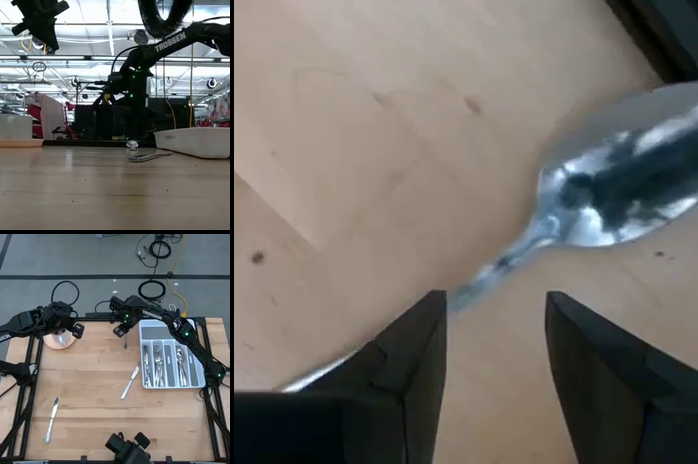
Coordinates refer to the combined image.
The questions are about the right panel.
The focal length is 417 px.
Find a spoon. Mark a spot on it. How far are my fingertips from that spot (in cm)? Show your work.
Where the fingertips would meet: at (498, 305), depth: about 10.9 cm
Spoon: at (631, 174), depth: about 10.2 cm
Forward = object depth - fingertip depth = 10.2 - 10.9 = -0.7 cm
Right of the fingertips: about 3.2 cm
Down from the fingertips: about -3.3 cm
Distance = sqrt(forward^2 + right^2 + down^2) = sqrt((-0.7)^2 + 3.2^2 + (-3.3)^2) = 4.6 cm
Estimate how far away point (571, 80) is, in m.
0.110
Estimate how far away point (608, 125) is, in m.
0.104
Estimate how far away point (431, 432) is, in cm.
8.0
